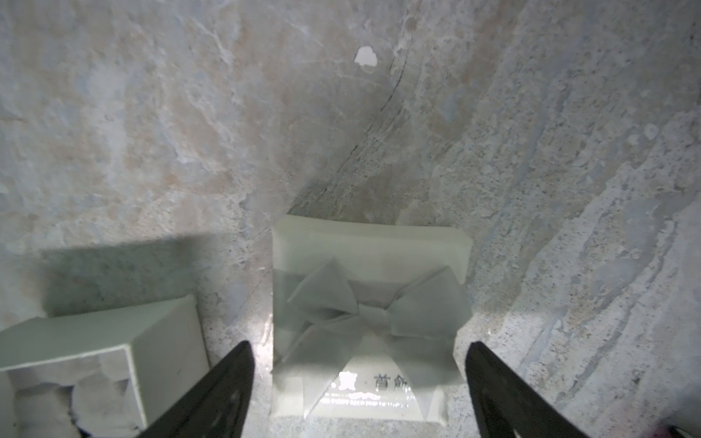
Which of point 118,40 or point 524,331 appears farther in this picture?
point 524,331

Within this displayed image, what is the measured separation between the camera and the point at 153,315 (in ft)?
0.315

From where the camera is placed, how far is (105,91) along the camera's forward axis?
10.0 cm

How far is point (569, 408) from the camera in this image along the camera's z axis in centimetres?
12.9

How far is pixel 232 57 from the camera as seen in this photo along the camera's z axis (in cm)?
10.0

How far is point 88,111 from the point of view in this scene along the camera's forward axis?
3.95 inches

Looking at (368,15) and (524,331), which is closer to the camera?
(368,15)

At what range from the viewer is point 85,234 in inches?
4.23

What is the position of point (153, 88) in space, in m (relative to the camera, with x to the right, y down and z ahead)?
(-0.083, -0.049, 0.100)

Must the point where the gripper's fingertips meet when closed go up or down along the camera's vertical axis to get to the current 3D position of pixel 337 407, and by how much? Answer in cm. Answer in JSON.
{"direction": "down", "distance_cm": 1.9}

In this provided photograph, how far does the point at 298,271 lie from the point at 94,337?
76mm

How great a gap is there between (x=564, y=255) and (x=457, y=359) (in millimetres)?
70

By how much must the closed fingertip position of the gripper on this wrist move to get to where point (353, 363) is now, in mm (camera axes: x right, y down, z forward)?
(-2, 2, -2)

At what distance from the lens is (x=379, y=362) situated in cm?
9.3

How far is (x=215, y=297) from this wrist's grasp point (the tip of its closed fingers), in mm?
71

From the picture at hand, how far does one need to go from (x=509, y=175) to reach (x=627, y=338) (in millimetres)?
102

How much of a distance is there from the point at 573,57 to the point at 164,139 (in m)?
0.177

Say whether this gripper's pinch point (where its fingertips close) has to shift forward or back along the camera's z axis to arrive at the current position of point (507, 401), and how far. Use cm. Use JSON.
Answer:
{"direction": "back", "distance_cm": 2.5}

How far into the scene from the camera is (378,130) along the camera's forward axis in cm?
10.7

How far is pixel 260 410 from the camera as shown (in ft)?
0.408

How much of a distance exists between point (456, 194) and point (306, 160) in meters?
0.068

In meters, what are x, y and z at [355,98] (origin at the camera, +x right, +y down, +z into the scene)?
(-0.001, -0.047, 0.104)

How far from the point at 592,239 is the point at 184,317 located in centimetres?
18.8

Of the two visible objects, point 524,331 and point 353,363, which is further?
point 524,331

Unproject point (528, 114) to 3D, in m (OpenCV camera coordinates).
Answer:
(0.075, -0.042, 0.108)
